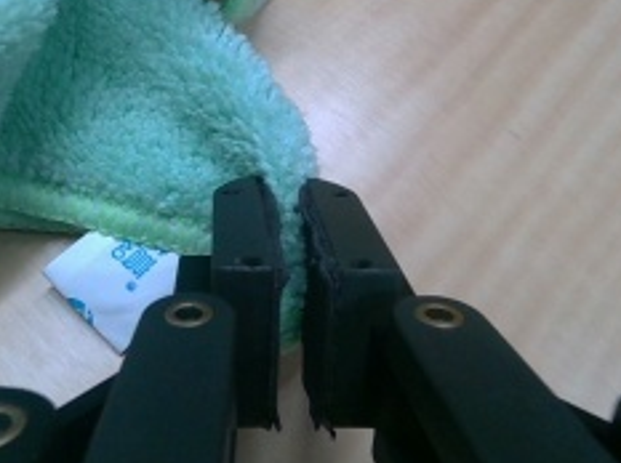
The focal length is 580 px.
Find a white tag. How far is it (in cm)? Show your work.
Pixel: (110, 272)
Edges: (81, 312), (142, 246)
Span in pixels = √((142 - 81)² + (312 - 246)²) = 90 px
Actual span ≈ 1.8 cm
Depth = focal length × actual span / span in pixels = 580 × 1.8 / 90 = 11.6 cm
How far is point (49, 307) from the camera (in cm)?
11.0
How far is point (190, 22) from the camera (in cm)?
12.3
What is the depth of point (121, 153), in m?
0.117
